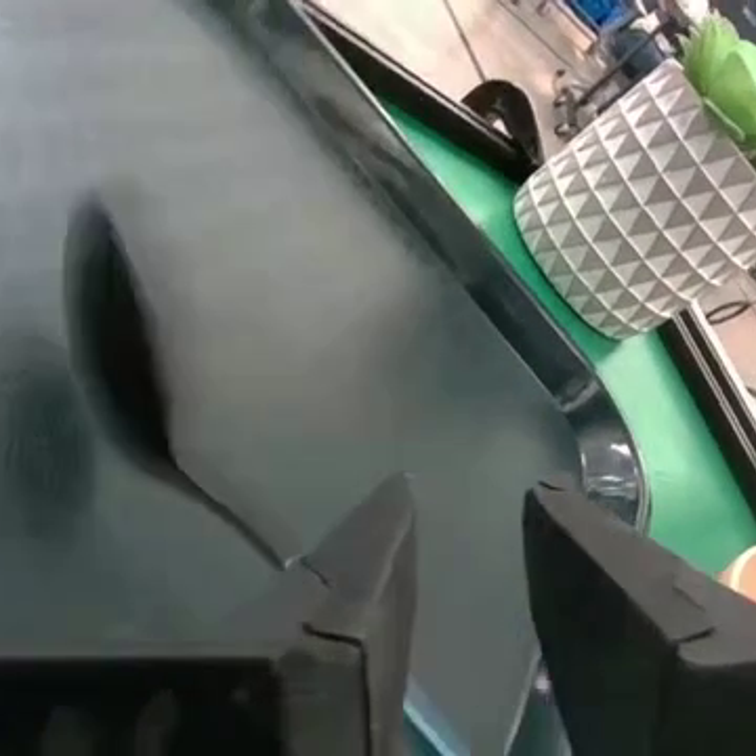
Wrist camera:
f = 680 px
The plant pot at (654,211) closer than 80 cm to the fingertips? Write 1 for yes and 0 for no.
1
